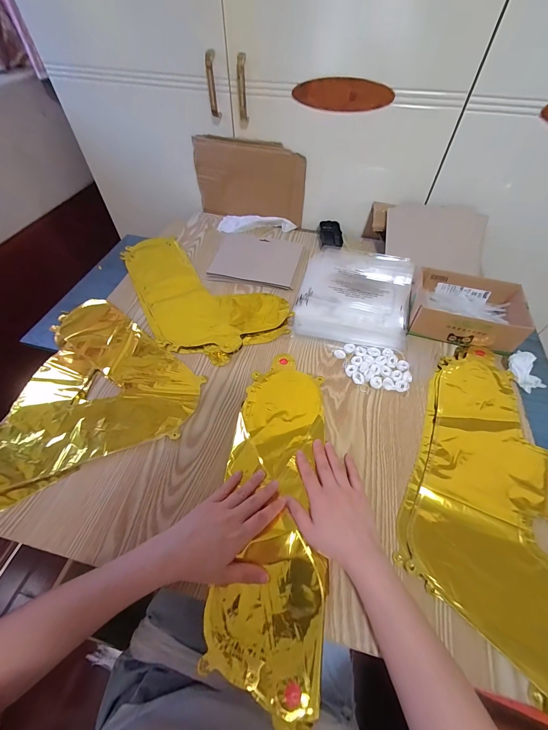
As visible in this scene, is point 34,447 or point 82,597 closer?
point 82,597

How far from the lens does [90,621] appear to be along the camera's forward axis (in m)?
0.292

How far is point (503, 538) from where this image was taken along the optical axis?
1.195 feet

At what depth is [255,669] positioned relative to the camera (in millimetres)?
296

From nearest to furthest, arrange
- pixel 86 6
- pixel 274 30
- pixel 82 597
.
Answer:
pixel 82 597 → pixel 274 30 → pixel 86 6

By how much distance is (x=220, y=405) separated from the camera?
478mm

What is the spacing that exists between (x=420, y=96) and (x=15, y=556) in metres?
1.733

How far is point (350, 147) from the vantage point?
2.181 ft

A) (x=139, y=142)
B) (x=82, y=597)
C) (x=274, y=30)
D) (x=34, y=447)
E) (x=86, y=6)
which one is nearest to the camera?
(x=82, y=597)

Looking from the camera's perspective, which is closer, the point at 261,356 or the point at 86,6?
the point at 261,356

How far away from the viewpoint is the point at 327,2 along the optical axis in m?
0.561

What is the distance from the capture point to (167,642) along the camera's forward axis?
16.92 inches

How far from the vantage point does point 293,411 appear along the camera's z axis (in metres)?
0.469

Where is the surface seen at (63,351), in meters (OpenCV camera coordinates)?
(-0.378, -0.024, 0.528)

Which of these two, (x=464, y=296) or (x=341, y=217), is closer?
(x=464, y=296)

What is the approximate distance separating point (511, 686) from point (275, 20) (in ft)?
3.467

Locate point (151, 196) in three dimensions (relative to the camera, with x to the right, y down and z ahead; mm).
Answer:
(-466, -640, 1120)

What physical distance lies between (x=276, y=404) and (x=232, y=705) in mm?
372

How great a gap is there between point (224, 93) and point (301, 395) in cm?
66.5

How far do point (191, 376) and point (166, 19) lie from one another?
116.0cm

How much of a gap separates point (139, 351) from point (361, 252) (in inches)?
21.88

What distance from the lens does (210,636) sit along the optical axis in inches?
12.37

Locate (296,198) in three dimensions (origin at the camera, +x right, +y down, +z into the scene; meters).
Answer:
(0.056, -0.422, 0.744)
